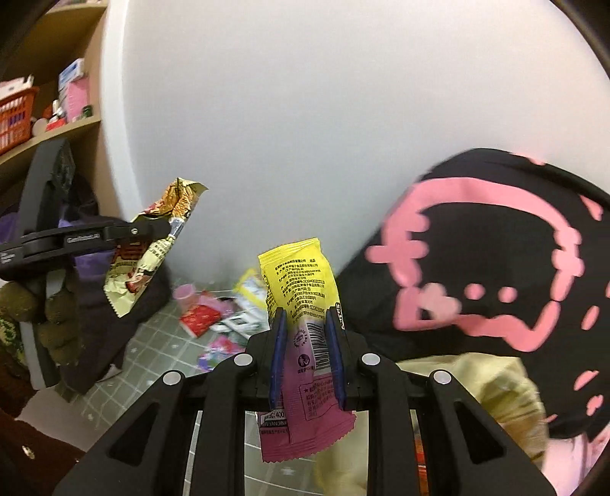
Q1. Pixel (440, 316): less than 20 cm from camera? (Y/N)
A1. N

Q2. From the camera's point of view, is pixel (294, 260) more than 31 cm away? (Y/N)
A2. N

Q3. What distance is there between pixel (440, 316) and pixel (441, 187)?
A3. 15.8 cm

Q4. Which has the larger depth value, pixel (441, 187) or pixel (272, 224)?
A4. pixel (272, 224)

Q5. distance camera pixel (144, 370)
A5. 33.6 cm

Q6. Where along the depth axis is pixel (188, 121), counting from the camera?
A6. 34.2 cm

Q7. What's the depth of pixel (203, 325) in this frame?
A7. 40.9 cm

